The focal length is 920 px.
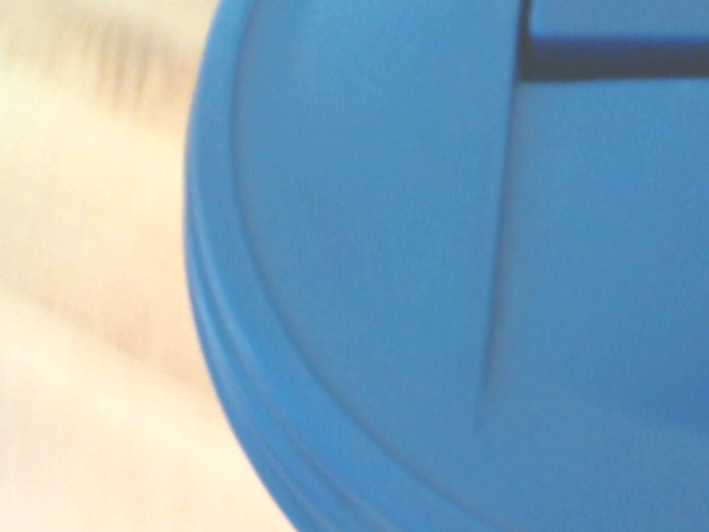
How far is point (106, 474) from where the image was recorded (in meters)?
0.407

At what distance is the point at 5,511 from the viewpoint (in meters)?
0.411

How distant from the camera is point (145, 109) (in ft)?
1.535

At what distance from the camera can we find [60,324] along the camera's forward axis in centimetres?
43.7

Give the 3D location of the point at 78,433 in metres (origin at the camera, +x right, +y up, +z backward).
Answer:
(-0.121, -0.074, -0.416)

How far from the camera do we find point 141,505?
39.9 centimetres

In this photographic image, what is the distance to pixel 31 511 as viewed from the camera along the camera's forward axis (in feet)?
1.340

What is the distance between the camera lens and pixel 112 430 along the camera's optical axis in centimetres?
41.3

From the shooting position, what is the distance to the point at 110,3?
19.44 inches

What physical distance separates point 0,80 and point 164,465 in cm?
22.5

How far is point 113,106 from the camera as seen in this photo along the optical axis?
18.59 inches

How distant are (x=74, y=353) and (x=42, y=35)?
0.576 ft

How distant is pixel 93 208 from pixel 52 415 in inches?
3.92

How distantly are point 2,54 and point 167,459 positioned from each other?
0.780ft

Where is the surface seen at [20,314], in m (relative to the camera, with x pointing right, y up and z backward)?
(-0.155, -0.023, -0.443)

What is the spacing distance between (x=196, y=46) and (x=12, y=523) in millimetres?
240

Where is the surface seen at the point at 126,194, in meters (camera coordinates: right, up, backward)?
(-0.109, 0.034, -0.453)

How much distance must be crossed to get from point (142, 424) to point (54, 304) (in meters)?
0.075
